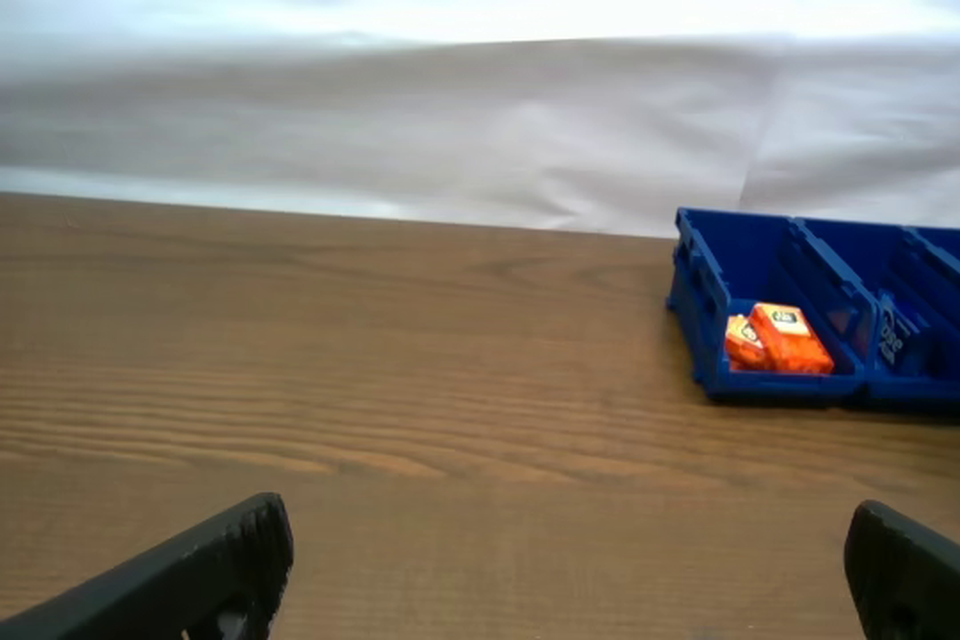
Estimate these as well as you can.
The axial distance from the jaws to the orange pack located at (800, 356) is 10.5 inches.
I need to move sideways to line up with the orange pack located at (800, 356), and the move is 5.6 inches right.
